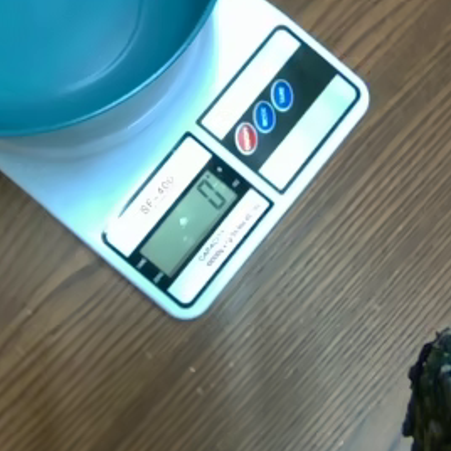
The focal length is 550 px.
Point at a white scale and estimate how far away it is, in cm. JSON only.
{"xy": [175, 177], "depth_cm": 26.6}
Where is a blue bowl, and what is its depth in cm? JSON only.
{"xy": [4, 9], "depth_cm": 26.2}
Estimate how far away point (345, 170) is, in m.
0.28
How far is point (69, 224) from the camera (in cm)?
26.4
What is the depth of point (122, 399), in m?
0.27
